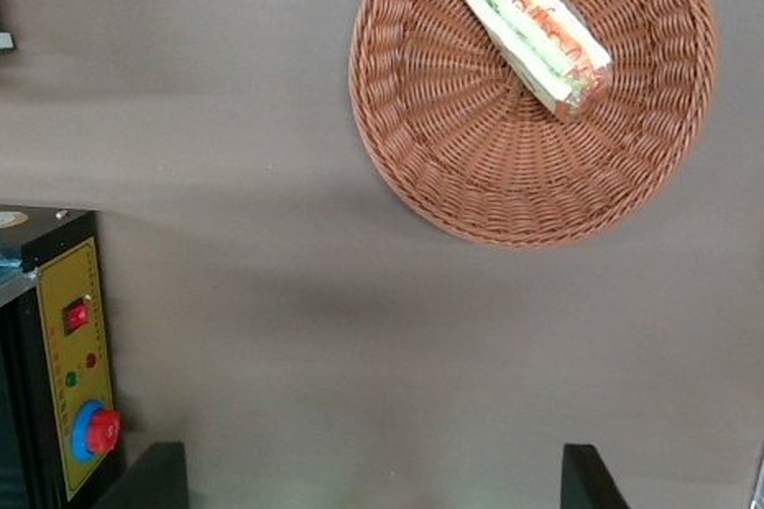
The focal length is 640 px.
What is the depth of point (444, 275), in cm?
62.7
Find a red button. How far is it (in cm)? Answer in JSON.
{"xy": [76, 317], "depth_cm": 58.3}
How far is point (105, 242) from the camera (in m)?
0.62
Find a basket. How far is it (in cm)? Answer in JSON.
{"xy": [423, 125], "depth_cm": 57.0}
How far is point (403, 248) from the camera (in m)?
0.62
